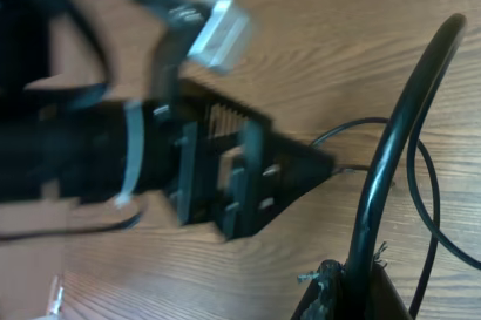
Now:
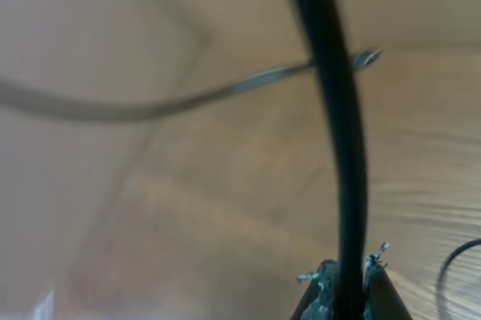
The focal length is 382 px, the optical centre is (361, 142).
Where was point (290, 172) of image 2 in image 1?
[248, 71]
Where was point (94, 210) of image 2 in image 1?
hidden
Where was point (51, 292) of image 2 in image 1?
[55, 278]
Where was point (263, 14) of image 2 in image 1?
out of view
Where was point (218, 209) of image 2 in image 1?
hidden
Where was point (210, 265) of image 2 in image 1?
hidden
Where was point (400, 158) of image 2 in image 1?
[362, 12]
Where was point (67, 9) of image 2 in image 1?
out of view
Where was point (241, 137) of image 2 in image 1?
hidden
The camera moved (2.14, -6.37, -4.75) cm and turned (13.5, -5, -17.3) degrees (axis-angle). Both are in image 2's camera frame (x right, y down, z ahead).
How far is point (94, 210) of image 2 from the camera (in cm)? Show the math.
Same point in image 1: hidden, so can't triangulate
Depth ~ 87.1 cm
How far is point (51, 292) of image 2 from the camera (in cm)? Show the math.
Same point in image 1: (55, 278)
Lens distortion: too large to triangulate
Depth ~ 81.7 cm
